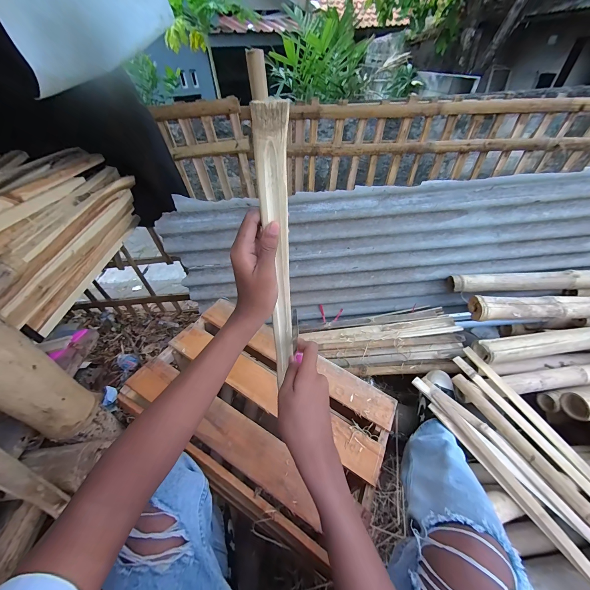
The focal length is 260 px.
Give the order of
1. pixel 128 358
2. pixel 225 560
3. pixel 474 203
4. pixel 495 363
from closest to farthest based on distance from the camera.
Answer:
pixel 225 560
pixel 495 363
pixel 474 203
pixel 128 358

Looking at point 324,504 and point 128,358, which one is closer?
point 324,504

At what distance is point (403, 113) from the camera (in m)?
0.89

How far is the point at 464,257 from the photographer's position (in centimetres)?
101.0

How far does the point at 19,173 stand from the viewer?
0.66 meters

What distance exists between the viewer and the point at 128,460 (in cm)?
27.6

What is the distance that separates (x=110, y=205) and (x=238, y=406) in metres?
0.82

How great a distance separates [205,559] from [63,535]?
25.4cm

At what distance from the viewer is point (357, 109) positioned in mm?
874

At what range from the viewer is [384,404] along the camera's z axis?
64.9cm

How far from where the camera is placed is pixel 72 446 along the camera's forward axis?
0.46 metres

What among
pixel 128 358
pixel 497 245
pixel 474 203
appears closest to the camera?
pixel 474 203

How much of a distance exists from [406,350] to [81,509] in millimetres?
850

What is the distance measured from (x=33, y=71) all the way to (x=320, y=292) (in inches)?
36.46

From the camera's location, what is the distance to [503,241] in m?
0.98

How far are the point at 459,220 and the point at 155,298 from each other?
1.41 m

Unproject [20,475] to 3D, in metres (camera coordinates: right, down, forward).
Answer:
(-0.386, 0.253, 0.362)

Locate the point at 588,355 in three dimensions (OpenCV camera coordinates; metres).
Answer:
(0.875, 0.180, 0.767)

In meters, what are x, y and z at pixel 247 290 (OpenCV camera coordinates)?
(-0.055, -0.005, 0.296)

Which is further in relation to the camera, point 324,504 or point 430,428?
point 430,428

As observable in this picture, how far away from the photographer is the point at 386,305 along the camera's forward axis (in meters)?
1.13

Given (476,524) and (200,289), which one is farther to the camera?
(200,289)

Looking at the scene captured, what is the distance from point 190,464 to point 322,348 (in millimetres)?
588
